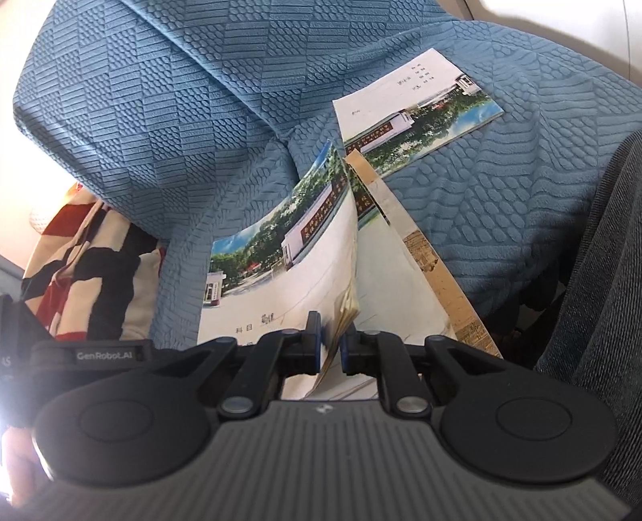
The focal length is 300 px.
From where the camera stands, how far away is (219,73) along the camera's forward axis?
0.33 m

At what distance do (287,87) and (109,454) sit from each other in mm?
388

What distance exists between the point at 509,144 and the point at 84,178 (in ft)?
2.13

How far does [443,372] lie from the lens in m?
0.07

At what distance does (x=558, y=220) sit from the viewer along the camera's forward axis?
148 millimetres

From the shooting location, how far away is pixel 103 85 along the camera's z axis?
12.47 inches

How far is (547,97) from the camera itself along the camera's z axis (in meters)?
0.18

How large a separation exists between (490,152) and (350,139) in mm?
164

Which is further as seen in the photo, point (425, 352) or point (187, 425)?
point (425, 352)

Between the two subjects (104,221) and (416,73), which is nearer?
(416,73)

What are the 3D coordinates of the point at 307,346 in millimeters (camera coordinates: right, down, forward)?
(-6, 31, 93)

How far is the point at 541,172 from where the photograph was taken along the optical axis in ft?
0.55

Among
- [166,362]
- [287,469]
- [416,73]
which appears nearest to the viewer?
[287,469]

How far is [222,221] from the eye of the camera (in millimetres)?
427

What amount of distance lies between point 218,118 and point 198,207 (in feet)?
0.53

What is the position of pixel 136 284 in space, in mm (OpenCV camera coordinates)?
(-363, 65, 484)

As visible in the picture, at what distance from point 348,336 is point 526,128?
0.22 m

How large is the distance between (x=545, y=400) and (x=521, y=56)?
1.097 feet

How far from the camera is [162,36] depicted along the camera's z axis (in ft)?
0.94

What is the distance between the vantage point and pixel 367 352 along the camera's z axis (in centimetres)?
9.1

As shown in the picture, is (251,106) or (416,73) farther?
(251,106)

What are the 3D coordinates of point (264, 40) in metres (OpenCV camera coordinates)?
(-0.076, -0.257, 0.293)

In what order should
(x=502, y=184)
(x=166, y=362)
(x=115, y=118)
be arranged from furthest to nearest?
(x=115, y=118)
(x=502, y=184)
(x=166, y=362)
